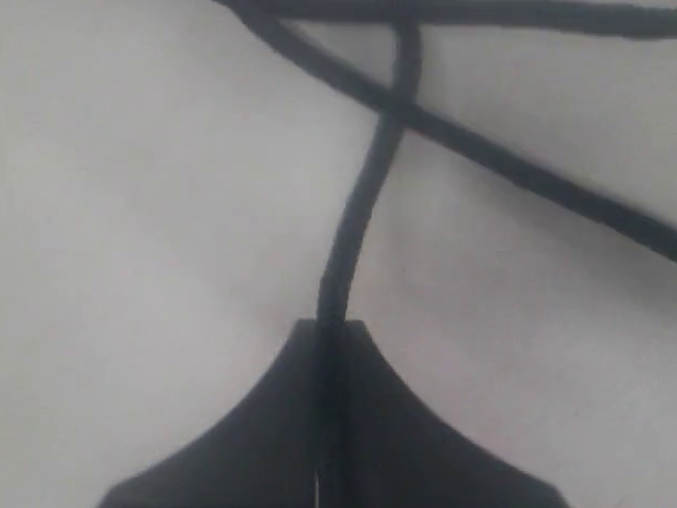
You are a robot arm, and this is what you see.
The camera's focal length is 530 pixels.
1. Could you estimate how far the surface at x=555, y=29 is from the camera? [m] Answer in JSON.
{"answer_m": 0.139}
2. Where along the depth axis is the surface at x=94, y=352, counting from the camera? [m] Answer in JSON.
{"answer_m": 0.207}
3. Compared with the surface at x=661, y=297, is the surface at x=120, y=96 closer to the camera? Answer in JSON.
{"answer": false}
4. depth from camera for the surface at x=281, y=313
[m] Answer in JSON.
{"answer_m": 0.179}
5. Where along the depth axis is the surface at x=413, y=249, counting from the camera? [m] Answer in JSON.
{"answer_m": 0.161}
6. Calculate the distance from the surface at x=555, y=128 to the surface at x=281, y=313. [m] Answer in JSON.
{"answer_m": 0.100}
7. Can you estimate how far the surface at x=120, y=96 is from the surface at x=661, y=297? [m] Answer in JSON.
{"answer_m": 0.178}
8. From the surface at x=555, y=29, how far is the surface at x=94, y=352? [m] Answer in JSON.
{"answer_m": 0.190}
